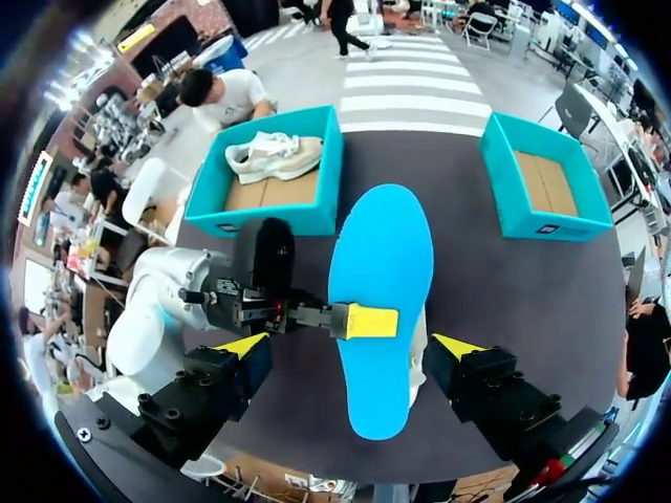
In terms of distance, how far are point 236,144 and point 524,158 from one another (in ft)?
2.926

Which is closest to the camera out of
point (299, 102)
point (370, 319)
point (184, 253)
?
point (370, 319)

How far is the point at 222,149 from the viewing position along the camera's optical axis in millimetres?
535

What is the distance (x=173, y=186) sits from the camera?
1.847 meters

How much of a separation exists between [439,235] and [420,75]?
7.692 ft

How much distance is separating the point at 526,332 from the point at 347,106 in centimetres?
206.5

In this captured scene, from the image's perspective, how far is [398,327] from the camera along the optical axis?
0.552ft

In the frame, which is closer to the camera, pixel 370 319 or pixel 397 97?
pixel 370 319

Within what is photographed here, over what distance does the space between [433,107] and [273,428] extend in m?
2.308

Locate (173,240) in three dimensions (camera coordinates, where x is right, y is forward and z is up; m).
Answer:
(-1.100, 1.048, 0.108)

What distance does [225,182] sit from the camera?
577 millimetres

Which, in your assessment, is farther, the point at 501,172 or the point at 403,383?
the point at 501,172

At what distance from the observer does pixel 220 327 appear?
7.05 inches

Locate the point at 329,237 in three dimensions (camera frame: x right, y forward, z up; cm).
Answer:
(-4.8, 51.0, 4.8)

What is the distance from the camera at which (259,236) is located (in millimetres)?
177

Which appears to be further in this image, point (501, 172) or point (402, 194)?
point (501, 172)

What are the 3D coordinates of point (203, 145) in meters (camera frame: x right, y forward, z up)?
(-1.679, 1.878, 1.293)

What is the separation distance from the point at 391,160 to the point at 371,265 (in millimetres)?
451

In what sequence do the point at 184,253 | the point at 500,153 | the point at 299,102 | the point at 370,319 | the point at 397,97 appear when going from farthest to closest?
1. the point at 299,102
2. the point at 397,97
3. the point at 500,153
4. the point at 184,253
5. the point at 370,319

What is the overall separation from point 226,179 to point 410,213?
2.028ft

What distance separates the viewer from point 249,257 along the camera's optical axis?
0.172m

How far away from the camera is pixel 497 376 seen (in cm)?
5.9

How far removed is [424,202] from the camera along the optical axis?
496 mm
